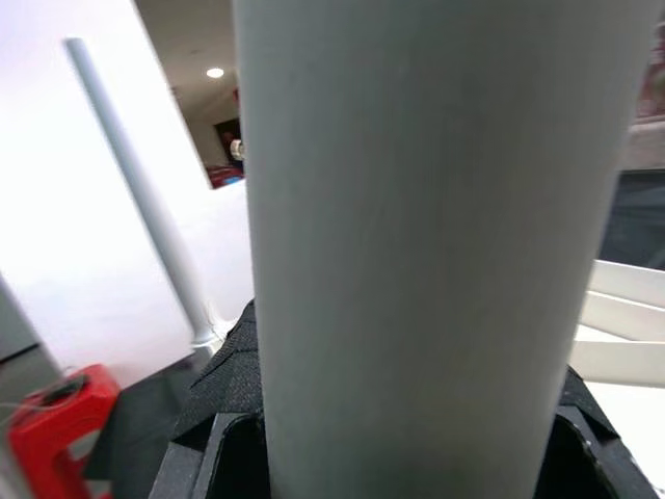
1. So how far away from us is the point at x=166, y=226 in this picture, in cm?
The camera sees the point at x=166, y=226 at a depth of 58.4 cm.
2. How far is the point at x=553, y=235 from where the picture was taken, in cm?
The estimated depth of the point at x=553, y=235 from the camera is 4.5 cm.
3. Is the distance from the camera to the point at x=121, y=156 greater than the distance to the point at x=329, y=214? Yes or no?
Yes
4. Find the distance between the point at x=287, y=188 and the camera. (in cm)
In camera coordinates, the point at x=287, y=188 has a depth of 4.8 cm.
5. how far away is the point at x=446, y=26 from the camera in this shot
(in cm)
Relative to the camera, the point at x=446, y=26 sits at a depth of 3.9 cm.
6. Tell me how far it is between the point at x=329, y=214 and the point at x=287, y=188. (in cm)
The direct distance between the point at x=329, y=214 and the point at x=287, y=188 works out to 0.6 cm.
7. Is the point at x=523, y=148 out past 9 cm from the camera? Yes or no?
No
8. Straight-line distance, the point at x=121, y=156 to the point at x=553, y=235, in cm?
The point at x=553, y=235 lies at a distance from the point at x=121, y=156 of about 59.8 cm.
